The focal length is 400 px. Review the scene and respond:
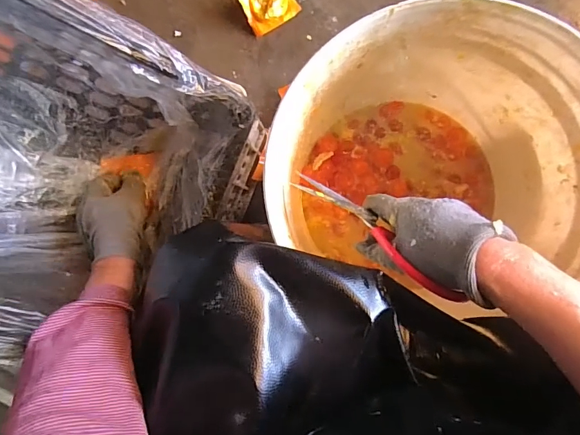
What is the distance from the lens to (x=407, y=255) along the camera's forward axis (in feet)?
1.106

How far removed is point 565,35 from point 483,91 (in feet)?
0.485

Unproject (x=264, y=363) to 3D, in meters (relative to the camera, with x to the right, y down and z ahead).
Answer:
(-0.019, 0.107, 0.299)

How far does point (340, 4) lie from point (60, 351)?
0.693 meters

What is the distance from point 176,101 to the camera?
18.32 inches

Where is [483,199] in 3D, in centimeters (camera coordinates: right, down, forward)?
(27.6, -2.6, 58.2)

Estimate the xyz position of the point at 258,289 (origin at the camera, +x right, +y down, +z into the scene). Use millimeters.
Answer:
(-24, 55, 307)

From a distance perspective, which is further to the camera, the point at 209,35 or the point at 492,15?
the point at 209,35

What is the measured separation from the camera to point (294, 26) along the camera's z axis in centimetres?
72.6

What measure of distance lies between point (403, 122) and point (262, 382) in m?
0.426

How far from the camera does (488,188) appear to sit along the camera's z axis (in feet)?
1.886

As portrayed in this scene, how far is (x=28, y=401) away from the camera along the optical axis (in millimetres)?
285

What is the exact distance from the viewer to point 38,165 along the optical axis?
1.650 feet

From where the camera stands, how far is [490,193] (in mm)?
575

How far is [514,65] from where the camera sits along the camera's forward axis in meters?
0.391

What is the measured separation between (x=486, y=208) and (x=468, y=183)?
4.4cm

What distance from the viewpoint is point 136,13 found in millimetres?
751

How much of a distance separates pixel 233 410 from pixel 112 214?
277mm

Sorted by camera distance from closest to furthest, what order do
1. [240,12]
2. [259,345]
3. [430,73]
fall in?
[259,345] < [430,73] < [240,12]

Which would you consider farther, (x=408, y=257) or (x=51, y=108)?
(x=51, y=108)

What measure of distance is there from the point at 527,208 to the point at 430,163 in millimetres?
140

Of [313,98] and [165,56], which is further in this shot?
[313,98]

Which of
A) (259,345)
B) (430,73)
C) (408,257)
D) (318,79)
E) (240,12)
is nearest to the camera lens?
(259,345)
